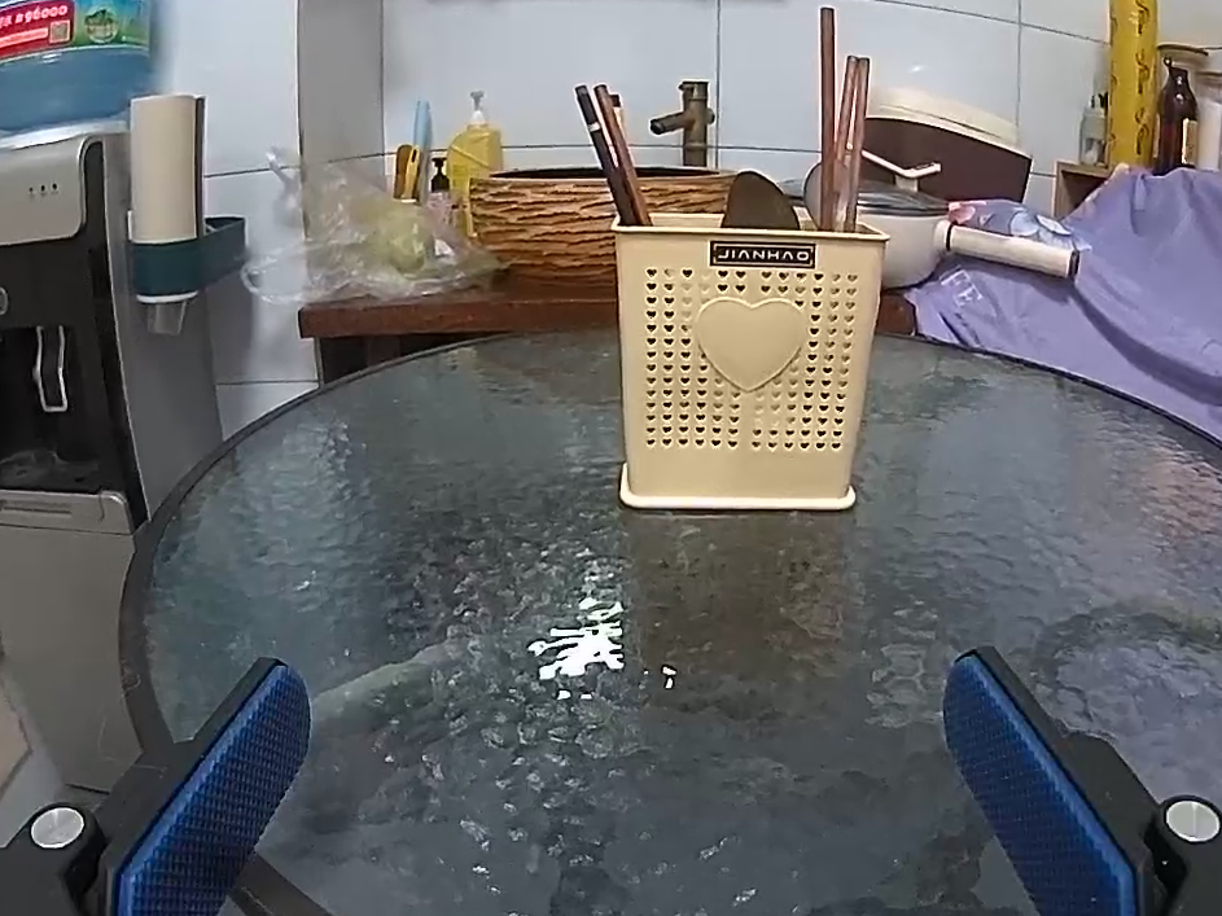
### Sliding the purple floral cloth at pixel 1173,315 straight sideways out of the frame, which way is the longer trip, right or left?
Left.

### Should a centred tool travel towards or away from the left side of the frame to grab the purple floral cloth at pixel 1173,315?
Away from.

